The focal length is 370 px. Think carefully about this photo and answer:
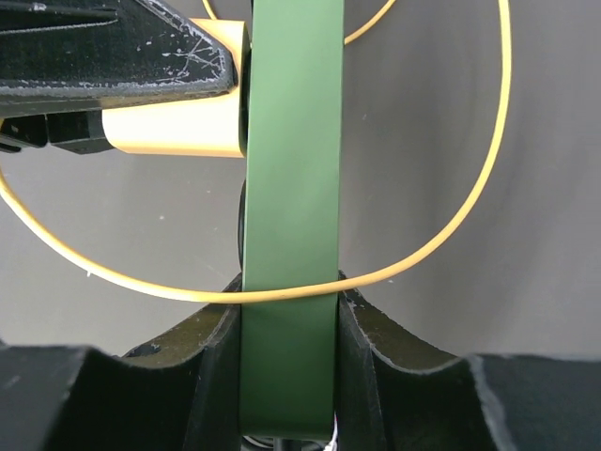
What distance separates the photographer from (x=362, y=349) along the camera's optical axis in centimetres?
8.0

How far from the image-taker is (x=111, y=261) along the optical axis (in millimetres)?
293

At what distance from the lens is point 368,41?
212 mm

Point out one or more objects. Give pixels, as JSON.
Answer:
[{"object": "yellow cable", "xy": [448, 232]}]

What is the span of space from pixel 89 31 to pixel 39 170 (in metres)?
0.28

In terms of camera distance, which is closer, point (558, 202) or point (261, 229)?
point (261, 229)

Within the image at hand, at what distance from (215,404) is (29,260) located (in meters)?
0.34

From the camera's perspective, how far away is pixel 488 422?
35 millimetres

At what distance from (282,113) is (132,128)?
4.6 centimetres

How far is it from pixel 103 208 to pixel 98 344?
11.2 cm

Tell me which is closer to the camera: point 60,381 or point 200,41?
point 60,381

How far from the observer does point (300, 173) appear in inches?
4.38

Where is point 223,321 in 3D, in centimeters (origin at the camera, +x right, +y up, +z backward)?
(-2.0, -2.4, -9.5)

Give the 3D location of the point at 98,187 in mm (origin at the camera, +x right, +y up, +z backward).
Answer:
(-165, 34, -297)

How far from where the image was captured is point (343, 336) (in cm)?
10.6

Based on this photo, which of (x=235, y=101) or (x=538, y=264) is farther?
(x=538, y=264)

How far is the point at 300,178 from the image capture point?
111 mm

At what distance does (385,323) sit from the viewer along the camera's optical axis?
9.6cm
